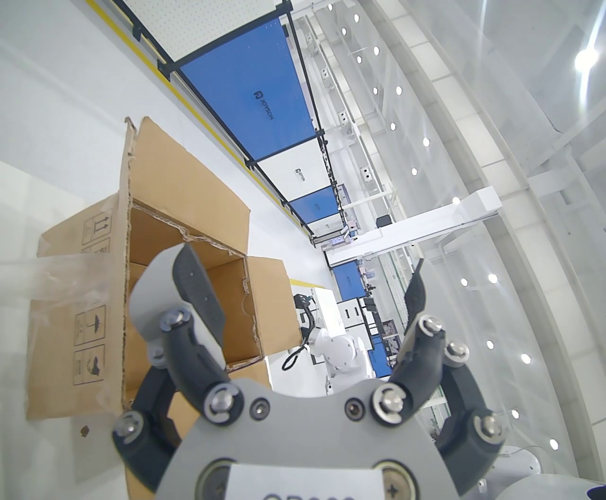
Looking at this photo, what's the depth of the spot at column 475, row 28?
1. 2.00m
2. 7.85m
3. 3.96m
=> 3
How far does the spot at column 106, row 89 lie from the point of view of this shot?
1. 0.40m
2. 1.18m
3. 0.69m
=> 2
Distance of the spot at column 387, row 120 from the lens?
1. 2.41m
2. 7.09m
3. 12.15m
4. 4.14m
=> 2
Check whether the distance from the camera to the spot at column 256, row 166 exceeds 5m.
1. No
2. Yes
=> 1
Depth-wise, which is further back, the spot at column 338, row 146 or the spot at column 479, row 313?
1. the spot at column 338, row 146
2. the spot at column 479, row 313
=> 1
